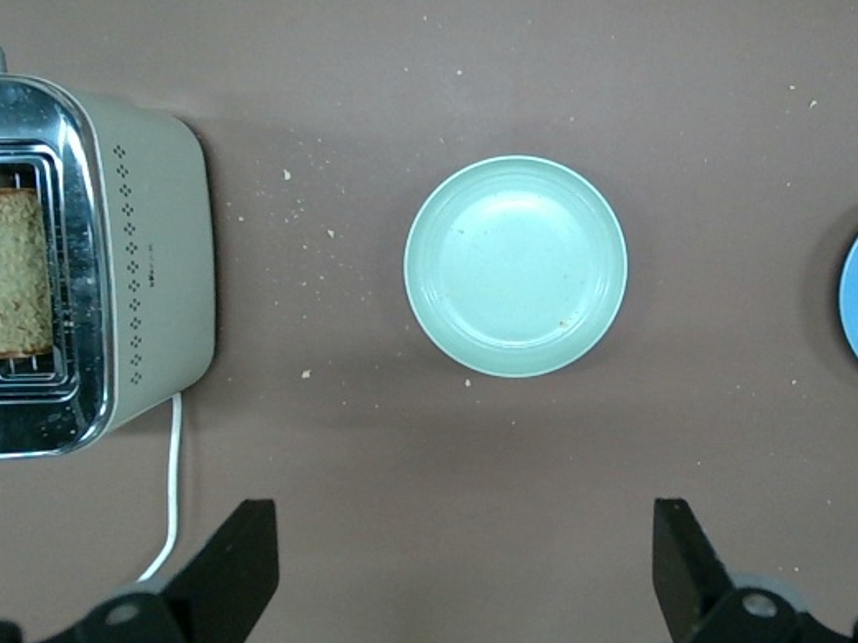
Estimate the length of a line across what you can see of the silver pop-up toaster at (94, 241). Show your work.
True span ~ 22.9 cm
Edges: (94, 96), (94, 439)
Apparent span = 439 - 96 = 343 px
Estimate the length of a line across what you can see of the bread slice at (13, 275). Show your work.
True span ~ 10.6 cm
Edges: (13, 188), (13, 356)
Apparent span = 356 - 188 = 168 px
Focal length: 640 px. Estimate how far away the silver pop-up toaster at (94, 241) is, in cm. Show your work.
Depth = focal length * true span / apparent span = 640 * 22.9 / 343 = 42.7 cm
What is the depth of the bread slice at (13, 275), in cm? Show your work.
Depth = focal length * true span / apparent span = 640 * 10.6 / 168 = 40.4 cm
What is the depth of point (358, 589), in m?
0.619
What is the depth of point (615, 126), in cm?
57.8
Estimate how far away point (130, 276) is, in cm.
43.6
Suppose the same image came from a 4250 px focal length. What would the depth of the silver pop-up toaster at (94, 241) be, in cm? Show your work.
Depth = focal length * true span / apparent span = 4250 * 22.9 / 343 = 283.7 cm
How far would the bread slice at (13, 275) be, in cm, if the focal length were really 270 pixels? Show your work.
Depth = focal length * true span / apparent span = 270 * 10.6 / 168 = 17.0 cm
